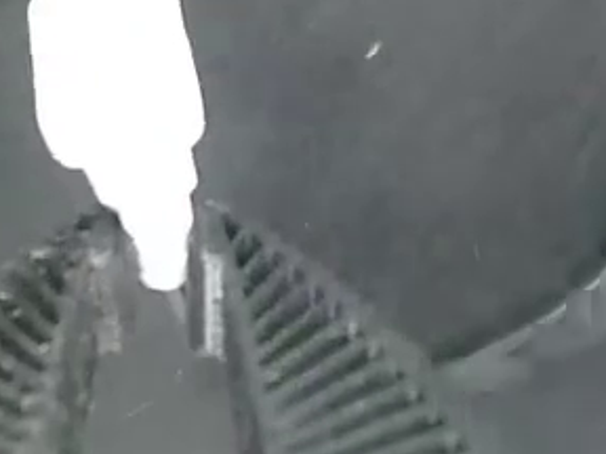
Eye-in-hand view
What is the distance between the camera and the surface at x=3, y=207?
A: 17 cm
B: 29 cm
A: 17 cm

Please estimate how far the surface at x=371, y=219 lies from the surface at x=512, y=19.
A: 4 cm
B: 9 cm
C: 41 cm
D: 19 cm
A: 4 cm

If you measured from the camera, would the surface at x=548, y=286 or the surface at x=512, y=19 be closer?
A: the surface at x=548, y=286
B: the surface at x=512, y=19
B: the surface at x=512, y=19

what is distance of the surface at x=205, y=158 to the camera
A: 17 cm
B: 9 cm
A: 17 cm

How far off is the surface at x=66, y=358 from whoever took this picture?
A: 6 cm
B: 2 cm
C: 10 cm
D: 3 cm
C: 10 cm

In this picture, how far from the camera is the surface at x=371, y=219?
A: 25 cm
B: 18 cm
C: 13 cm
B: 18 cm

